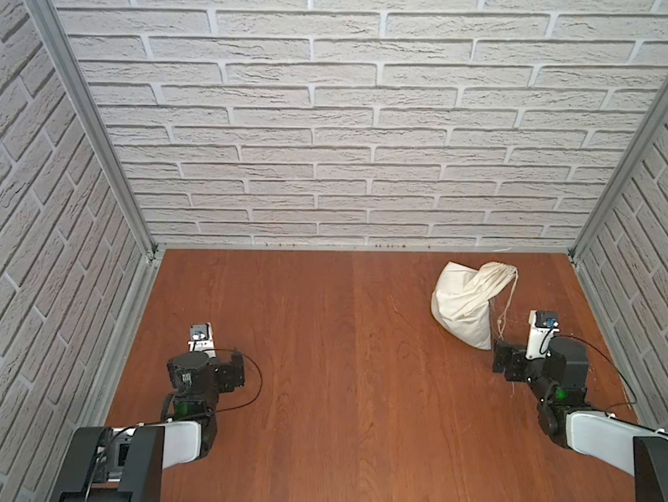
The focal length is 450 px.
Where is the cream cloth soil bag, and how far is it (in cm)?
(461, 302), 96.1 cm
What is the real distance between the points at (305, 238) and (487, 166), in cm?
50.4
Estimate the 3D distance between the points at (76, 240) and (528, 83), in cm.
98.5
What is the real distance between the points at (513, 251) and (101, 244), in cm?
105.2
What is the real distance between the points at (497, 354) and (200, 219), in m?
0.819
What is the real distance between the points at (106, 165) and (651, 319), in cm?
126.2
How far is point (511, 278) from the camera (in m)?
0.948
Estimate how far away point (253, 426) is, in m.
0.917
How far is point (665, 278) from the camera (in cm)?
93.5
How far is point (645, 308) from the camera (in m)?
1.002
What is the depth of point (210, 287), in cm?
114.1
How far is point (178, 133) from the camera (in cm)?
100.6
